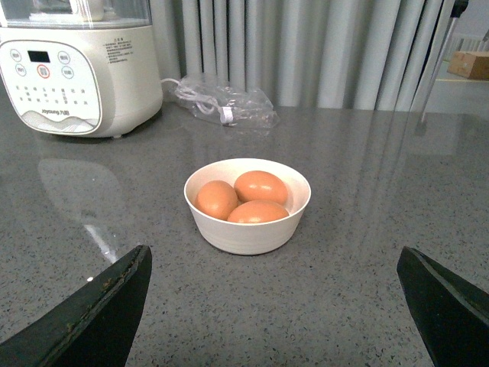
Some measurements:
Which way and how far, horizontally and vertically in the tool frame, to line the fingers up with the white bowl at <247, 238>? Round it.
It's 1cm left and 9cm down.
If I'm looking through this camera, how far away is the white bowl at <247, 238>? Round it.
The camera is 25cm from the white bowl.
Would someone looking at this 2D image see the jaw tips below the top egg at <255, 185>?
Yes.
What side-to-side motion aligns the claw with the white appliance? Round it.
24cm left or so.
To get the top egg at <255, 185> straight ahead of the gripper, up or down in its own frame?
It's down in the gripper's frame.
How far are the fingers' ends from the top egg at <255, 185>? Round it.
Something like 21cm.
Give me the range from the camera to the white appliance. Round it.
About 42cm from the camera.
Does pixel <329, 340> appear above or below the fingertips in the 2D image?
In the 2D image, pixel <329, 340> is below the fingertips.
